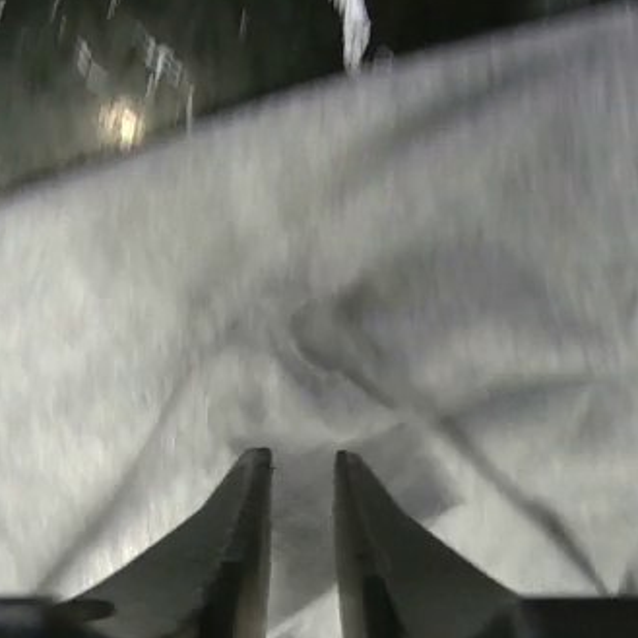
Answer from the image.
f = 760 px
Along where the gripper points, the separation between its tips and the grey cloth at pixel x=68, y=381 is 0.036 m.
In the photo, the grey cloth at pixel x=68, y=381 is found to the left of the gripper.
